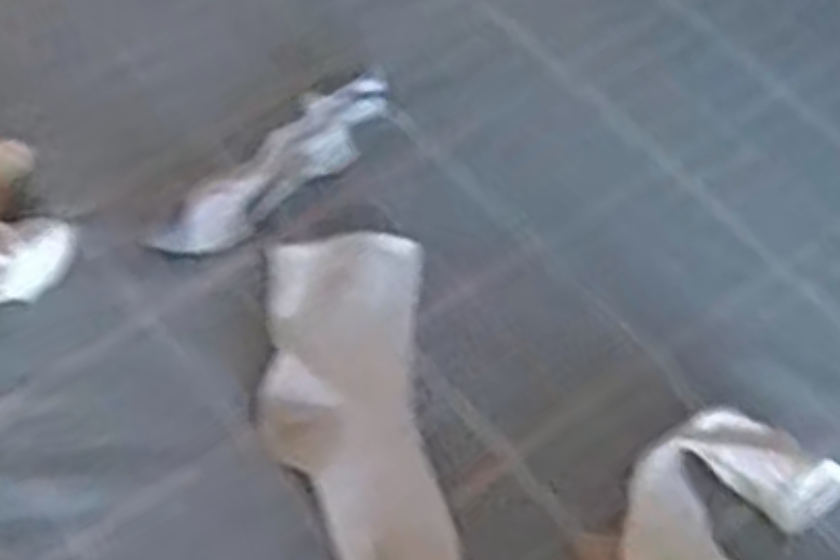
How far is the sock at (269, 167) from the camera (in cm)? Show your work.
Endpoints: (174, 255), (386, 80)
Physical span ≈ 20.3 cm
Span in pixels = √((386 − 174)² + (255 − 80)²) = 275 px
Focal length ≈ 1220 px
Depth = focal length × physical span / span in pixels = 1220 × 20.3 / 275 = 90.1 cm
